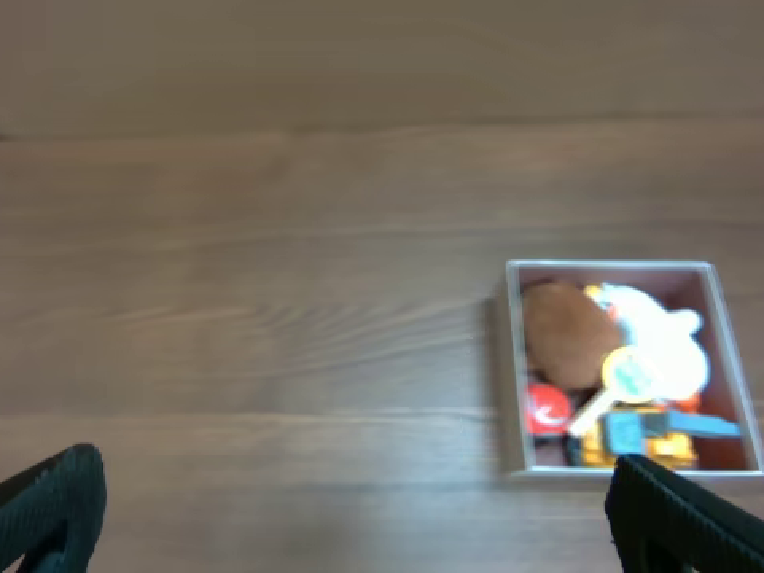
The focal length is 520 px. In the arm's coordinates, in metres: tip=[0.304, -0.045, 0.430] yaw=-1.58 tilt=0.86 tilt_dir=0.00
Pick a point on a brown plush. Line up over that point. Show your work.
Brown plush: at (572, 333)
Going straight down, the gripper lands at: (364, 503)
Offset right in the picture ≈ 0.192 m
Offset up in the picture ≈ 0.145 m
Picture right, in the arm's axes = (cos(yaw), sin(yaw)) = (cos(-1.58), sin(-1.58)) = (-0.009, -1.000)
Picture up, in the arm's axes = (-sin(yaw), cos(yaw)) = (1.000, -0.009)
Move = offset right × picture right + offset up × picture up = 0.192 × (-0.009, -1.000) + 0.145 × (1.000, -0.009) = (0.143, -0.193) m
New position = tip + move = (0.304, -0.045) + (0.143, -0.193) = (0.447, -0.238) m
Distance to move = √(0.143² + (-0.193)²) = 0.240 m
Lined up before the move (within 0.02 m)? 0.240 ≥ 0.02, so no
